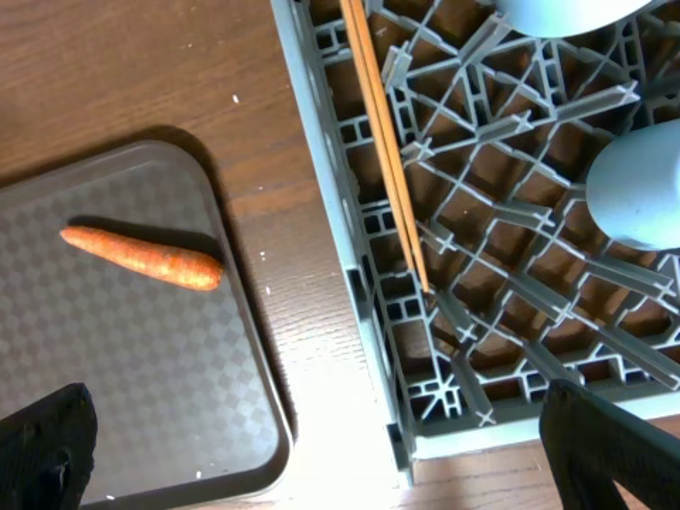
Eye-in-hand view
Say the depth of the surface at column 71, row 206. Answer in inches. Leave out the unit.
14.2
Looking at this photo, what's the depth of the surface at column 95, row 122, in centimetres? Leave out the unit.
35.1
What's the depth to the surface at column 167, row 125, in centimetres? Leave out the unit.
34.9
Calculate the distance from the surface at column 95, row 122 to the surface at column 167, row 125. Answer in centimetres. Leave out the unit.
6.0
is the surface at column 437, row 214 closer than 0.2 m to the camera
no
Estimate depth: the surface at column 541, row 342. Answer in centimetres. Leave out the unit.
35.5
